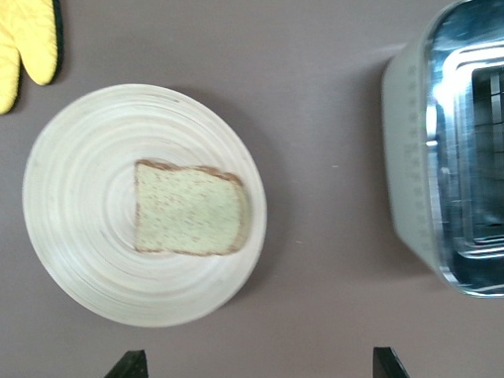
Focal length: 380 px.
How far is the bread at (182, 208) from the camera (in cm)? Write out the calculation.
Actual size: about 14.6 cm
Opposite edges: (137, 205), (249, 213)
Apparent size = sqrt((249 - 137)^2 + (213 - 205)^2) = 112 px
Depth = focal length * actual size / apparent size = 380 * 14.6 / 112 = 49.5 cm
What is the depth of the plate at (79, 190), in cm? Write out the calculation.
Actual size: about 30.3 cm
Opposite edges: (88, 94), (200, 317)
Apparent size = sqrt((200 - 88)^2 + (317 - 94)^2) = 250 px
Depth = focal length * actual size / apparent size = 380 * 30.3 / 250 = 46.1 cm
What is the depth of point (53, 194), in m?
0.488
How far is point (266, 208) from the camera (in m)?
0.505
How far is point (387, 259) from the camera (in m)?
0.509
